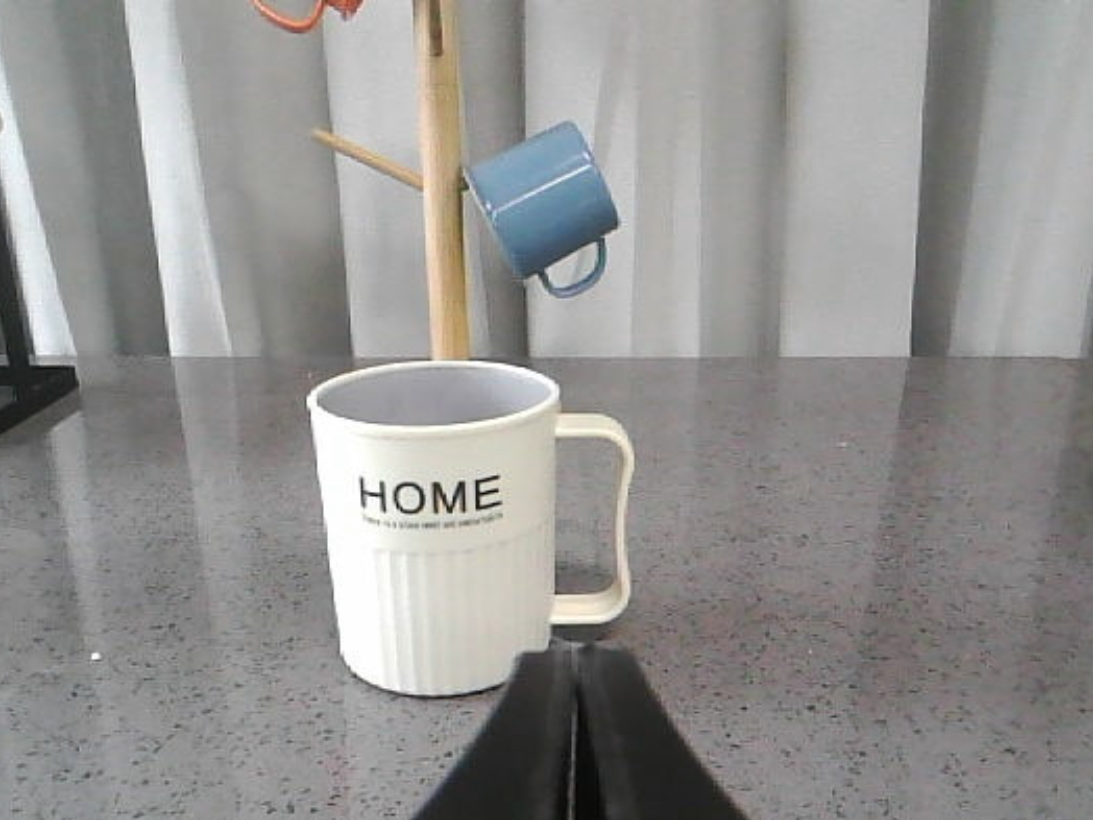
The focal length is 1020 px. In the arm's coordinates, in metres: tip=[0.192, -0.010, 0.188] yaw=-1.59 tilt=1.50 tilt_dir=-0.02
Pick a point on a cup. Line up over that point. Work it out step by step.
Cup: at (447, 524)
Going straight down, the gripper lands: below the picture
Gap right in the picture ≈ -0.042 m
Gap up in the picture ≈ 0.189 m
Picture right, in the arm's axes = (cos(yaw), sin(yaw)) = (cos(-1.59), sin(-1.59)) = (-0.019, -1.000)
Picture up, in the arm's axes = (-sin(yaw), cos(yaw)) = (1.000, -0.019)
Move = gap right * picture right + gap up * picture up = -0.042 * (-0.019, -1.000) + 0.189 * (1.000, -0.019) = (0.190, 0.038) m
Goal = tip + move = (0.192, -0.010) + (0.190, 0.038) = (0.382, 0.028) m
Distance to move = sqrt(0.190^2 + 0.038^2) = 0.194 m
Lined up already (within 0.02 m)? 0.194 >= 0.02, so no
